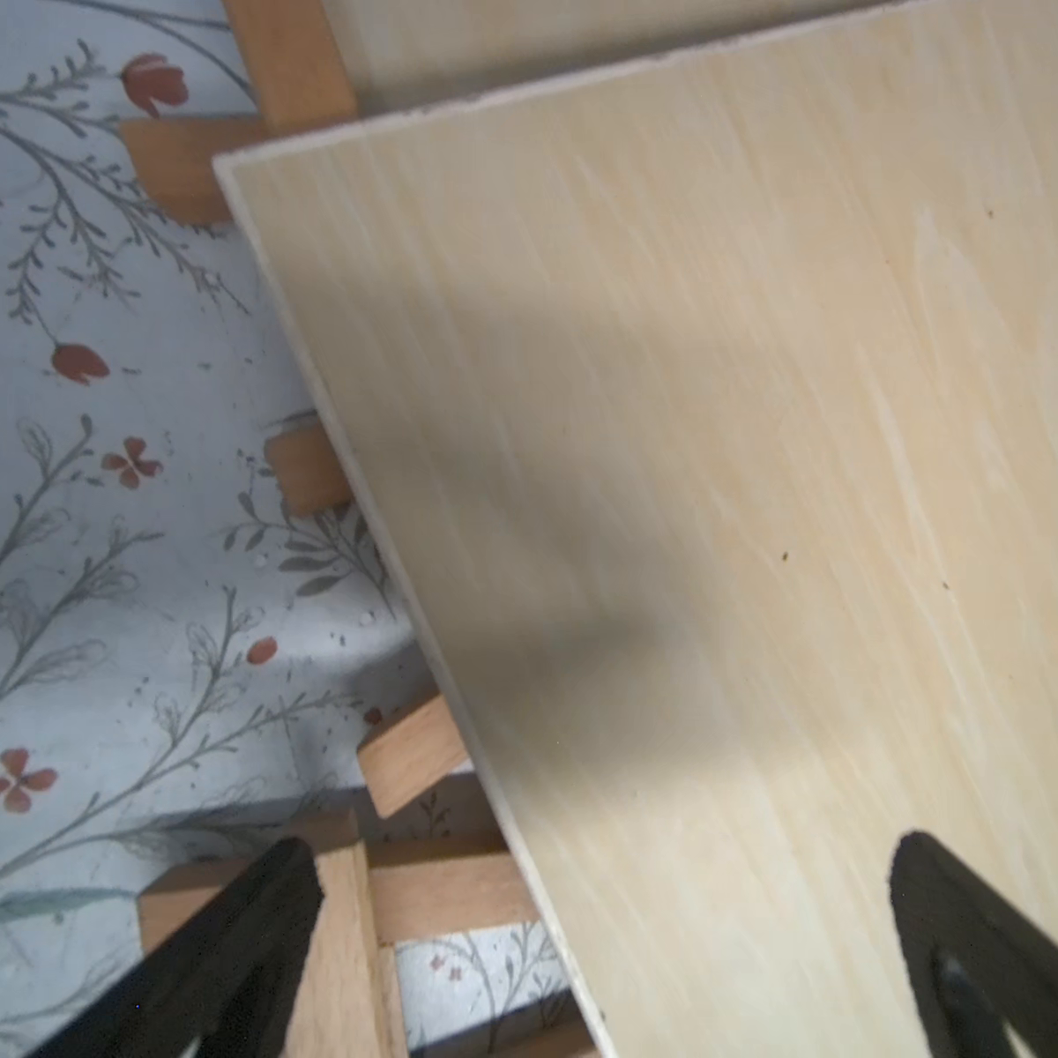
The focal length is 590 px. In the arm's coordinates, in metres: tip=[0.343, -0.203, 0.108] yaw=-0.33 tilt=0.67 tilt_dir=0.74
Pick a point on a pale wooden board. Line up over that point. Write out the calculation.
Pale wooden board: at (679, 328)
Where the gripper would land: (532, 785)
Error right in the image ≈ 0.035 m
Error up in the image ≈ 0.104 m
Image right, in the arm's axes = (cos(yaw), sin(yaw)) = (cos(-0.33), sin(-0.33)) = (0.946, -0.324)
Image up, in the arm's axes = (-sin(yaw), cos(yaw)) = (0.324, 0.946)
Move = error right · image right + error up · image up = 0.035 · (0.946, -0.324) + 0.104 · (0.324, 0.946) = (0.067, 0.087) m
Target = tip + move = (0.343, -0.203) + (0.067, 0.087) = (0.410, -0.116) m
Length of the move = √(0.067² + 0.087²) = 0.110 m
Lined up already (within 0.02 m)? 0.110 ≥ 0.02, so no
